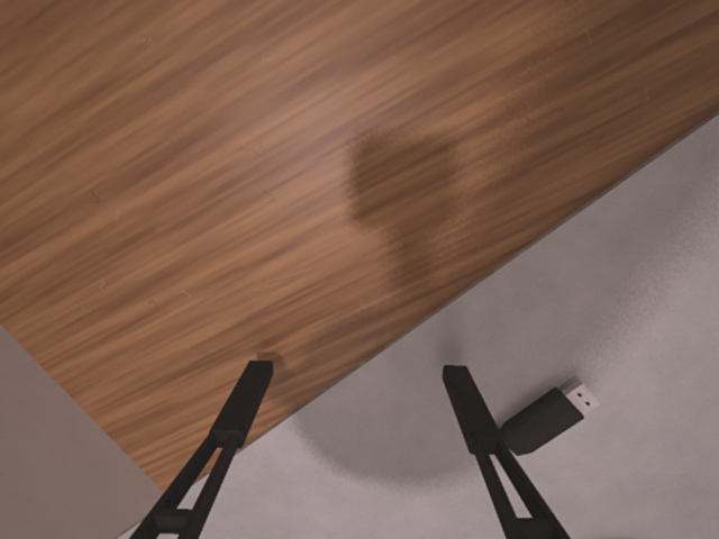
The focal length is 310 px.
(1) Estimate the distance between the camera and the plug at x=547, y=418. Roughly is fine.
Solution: Around 130 millimetres.
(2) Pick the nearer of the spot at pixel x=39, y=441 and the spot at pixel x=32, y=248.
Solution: The spot at pixel x=32, y=248, I think.
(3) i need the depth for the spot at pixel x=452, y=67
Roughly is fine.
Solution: Maybe 100 millimetres.
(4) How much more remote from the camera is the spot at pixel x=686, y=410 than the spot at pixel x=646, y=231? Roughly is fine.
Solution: By about 25 millimetres.
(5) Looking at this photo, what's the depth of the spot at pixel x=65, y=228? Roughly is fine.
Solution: 116 millimetres, roughly.
